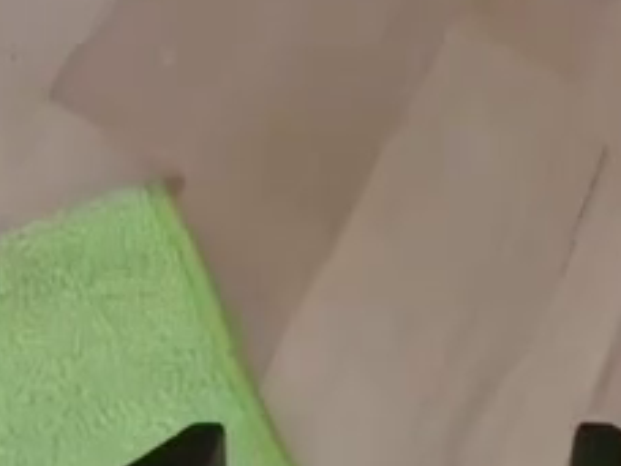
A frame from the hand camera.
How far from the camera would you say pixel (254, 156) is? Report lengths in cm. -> 27 centimeters.
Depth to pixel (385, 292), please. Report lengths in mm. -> 269 millimeters.
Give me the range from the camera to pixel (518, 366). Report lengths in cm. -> 27 centimeters.
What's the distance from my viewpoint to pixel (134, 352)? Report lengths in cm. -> 24 centimeters.
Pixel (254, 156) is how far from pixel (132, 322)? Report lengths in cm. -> 6 centimeters.
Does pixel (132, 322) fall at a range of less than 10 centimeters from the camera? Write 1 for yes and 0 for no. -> 0
